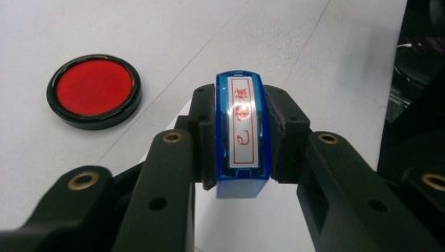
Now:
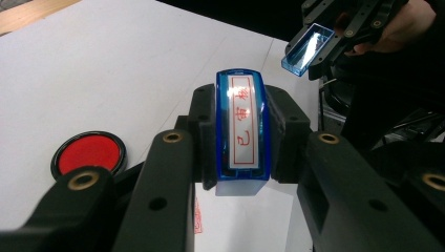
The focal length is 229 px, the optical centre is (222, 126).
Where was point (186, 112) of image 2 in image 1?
[219, 48]
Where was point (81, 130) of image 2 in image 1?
[89, 53]
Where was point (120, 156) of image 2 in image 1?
[132, 89]
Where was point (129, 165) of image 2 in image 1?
[143, 103]
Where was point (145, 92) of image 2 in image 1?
[171, 17]
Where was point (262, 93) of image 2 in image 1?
on the gripper
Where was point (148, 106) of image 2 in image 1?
[173, 34]
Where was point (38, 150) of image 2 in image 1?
[36, 69]
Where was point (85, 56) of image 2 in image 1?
out of view
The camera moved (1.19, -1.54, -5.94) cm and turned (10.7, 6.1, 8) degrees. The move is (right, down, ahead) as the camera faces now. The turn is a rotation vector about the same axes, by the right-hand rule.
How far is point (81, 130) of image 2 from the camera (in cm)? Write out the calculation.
Same point in image 1: (89, 53)
Lens distortion: small
Corrected for the turn = (89, 53) rotated by (-10.7, -6.1, -8) degrees = (53, 116)
Parallax in x = 53 - 81 = -28 px
Pixels from centre = 53 - 222 = -169 px
Depth = (focal length · move right - pixels from centre · move ahead) / parallax = (229 · 1.19 - (-169) · (-5.94)) / (-28) = (272.51 - 1003.86) / (-28) = -731.35 / (-28) = 26.1 cm
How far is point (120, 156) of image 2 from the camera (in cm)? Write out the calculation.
Same point in image 1: (132, 89)
Lens distortion: small
Corrected for the turn = (132, 89) rotated by (-10.7, -6.1, -8) degrees = (102, 146)
Parallax in x = 102 - 120 = -18 px
Pixels from centre = 102 - 222 = -120 px
Depth = (focal length · move right - pixels from centre · move ahead) / parallax = (229 · 1.19 - (-120) · (-5.94)) / (-18) = (272.51 - 712.8) / (-18) = -440.29 / (-18) = 24.5 cm
